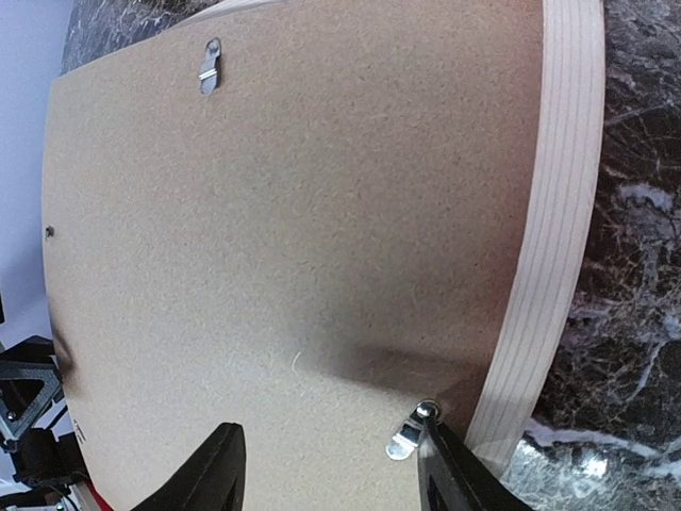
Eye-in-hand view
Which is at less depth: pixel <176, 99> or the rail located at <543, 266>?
rail located at <543, 266>
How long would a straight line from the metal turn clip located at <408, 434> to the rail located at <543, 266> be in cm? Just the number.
6.6
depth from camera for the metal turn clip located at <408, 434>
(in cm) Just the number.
10.5
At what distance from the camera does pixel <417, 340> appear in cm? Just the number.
10.2
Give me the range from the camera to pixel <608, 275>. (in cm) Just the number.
7.6
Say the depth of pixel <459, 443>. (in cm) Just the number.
7.8
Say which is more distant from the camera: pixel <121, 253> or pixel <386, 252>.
pixel <121, 253>
